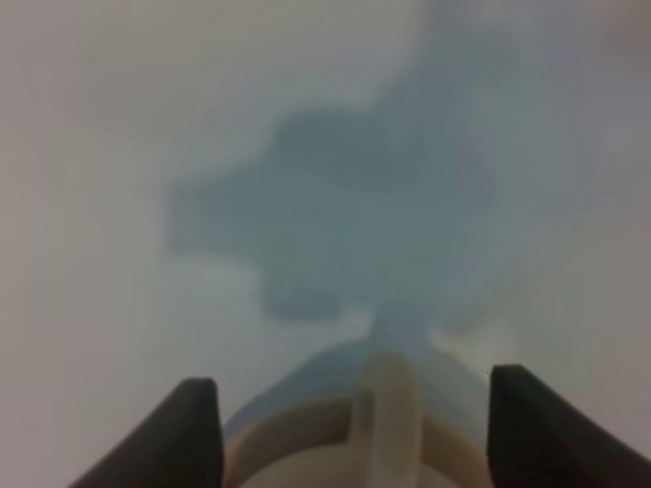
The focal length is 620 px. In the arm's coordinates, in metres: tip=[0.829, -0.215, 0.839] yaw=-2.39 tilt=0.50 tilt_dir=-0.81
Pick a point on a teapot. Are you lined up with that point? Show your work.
Teapot: pixel (295, 447)
Spot straight below the gripper: (326, 361)
Offset right in the image: about -0.010 m
Offset up in the image: about -0.027 m
Image right, in the arm's axes = (cos(yaw), sin(yaw)) = (cos(-2.39), sin(-2.39)) = (-0.731, -0.683)
Image up, in the arm's axes = (-sin(yaw), cos(yaw)) = (0.683, -0.731)
Move = offset right * image right + offset up * image up = -0.010 * (-0.731, -0.683) + (-0.027) * (0.683, -0.731) = (-0.011, 0.027) m
Target = tip + move = (0.829, -0.215) + (-0.011, 0.027) = (0.818, -0.188) m
Length of the move = sqrt((-0.011)^2 + 0.027^2) = 0.029 m
Lined up (within 0.02 m)? 0.029 >= 0.02, so no
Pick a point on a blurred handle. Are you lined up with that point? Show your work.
Blurred handle: pixel (392, 402)
Spot straight below the gripper: (326, 361)
Offset right in the image: about 0.022 m
Offset up in the image: about -0.012 m
Image right, in the arm's axes = (cos(yaw), sin(yaw)) = (cos(-2.39), sin(-2.39)) = (-0.731, -0.683)
Image up, in the arm's axes = (-sin(yaw), cos(yaw)) = (0.683, -0.731)
Move = offset right * image right + offset up * image up = 0.022 * (-0.731, -0.683) + (-0.012) * (0.683, -0.731) = (-0.024, -0.006) m
Target = tip + move = (0.829, -0.215) + (-0.024, -0.006) = (0.805, -0.221) m
Length of the move = sqrt((-0.024)^2 + (-0.006)^2) = 0.025 m
Lined up (within 0.02 m)? 0.025 >= 0.02, so no
